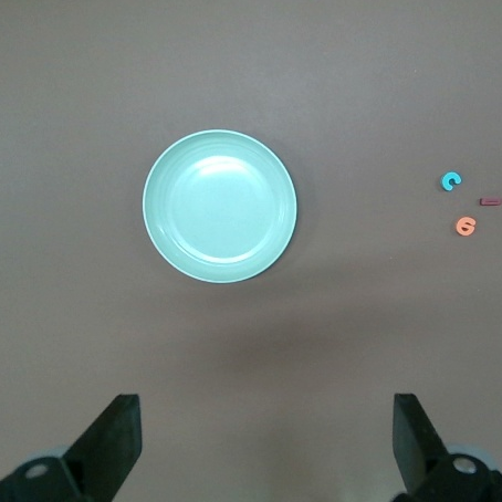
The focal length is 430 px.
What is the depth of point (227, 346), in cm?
60.4
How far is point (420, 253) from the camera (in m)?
0.59
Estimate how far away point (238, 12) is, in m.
0.54
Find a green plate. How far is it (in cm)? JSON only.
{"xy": [219, 200], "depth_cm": 56.6}
